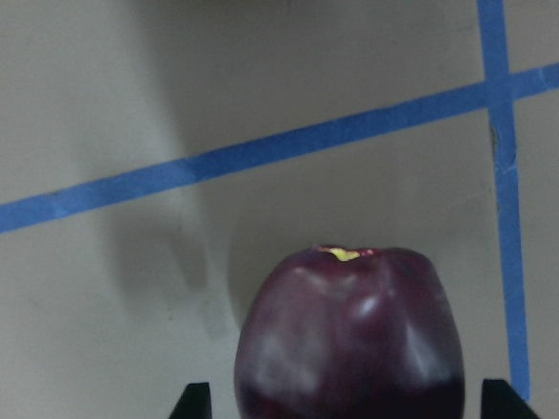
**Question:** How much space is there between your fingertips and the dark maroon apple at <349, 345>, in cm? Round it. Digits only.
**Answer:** 3

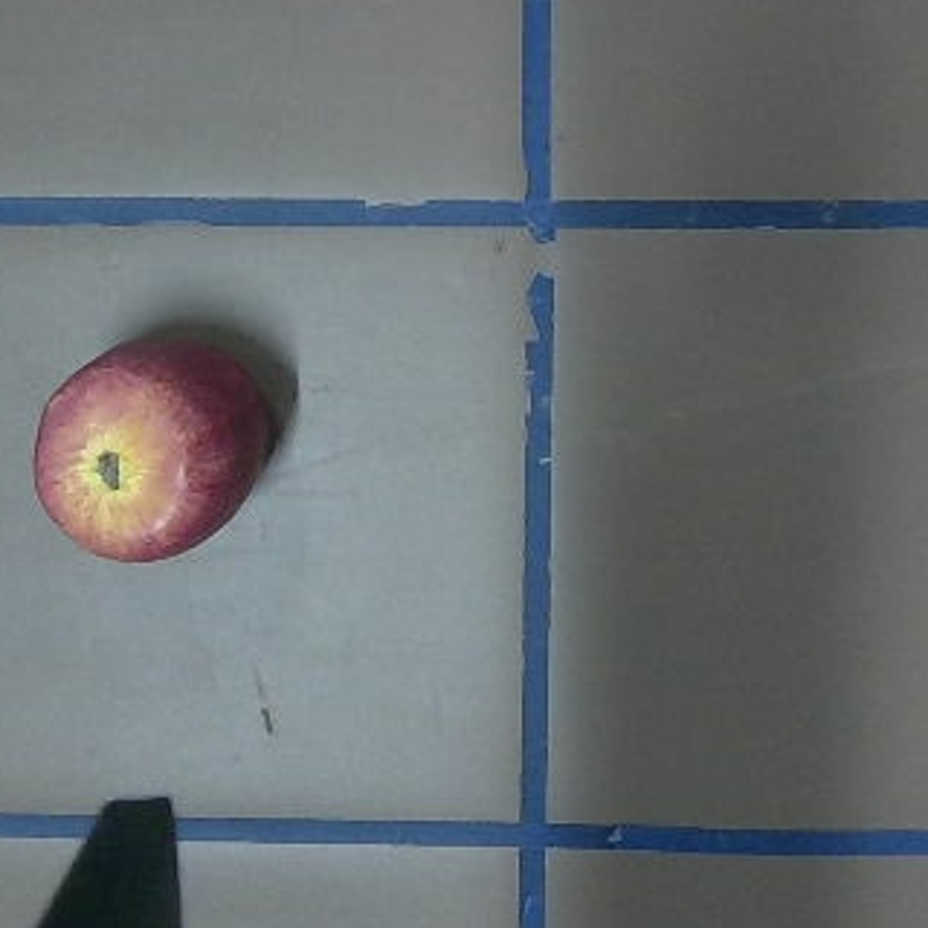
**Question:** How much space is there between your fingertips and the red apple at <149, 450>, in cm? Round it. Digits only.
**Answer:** 30

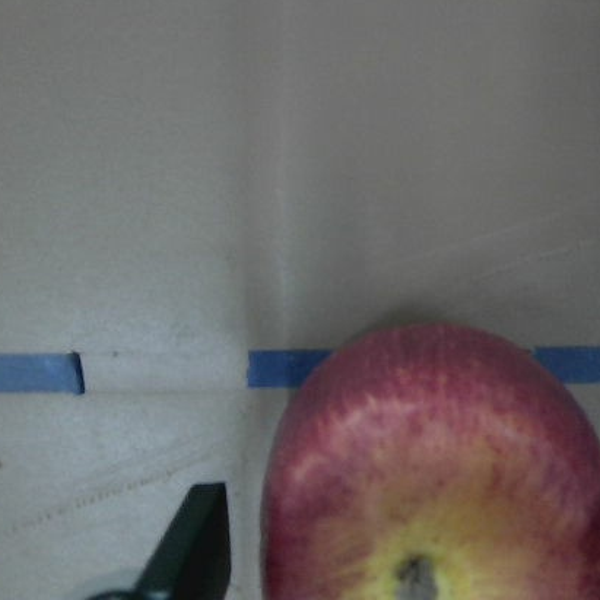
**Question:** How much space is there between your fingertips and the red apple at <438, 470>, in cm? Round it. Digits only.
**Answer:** 5

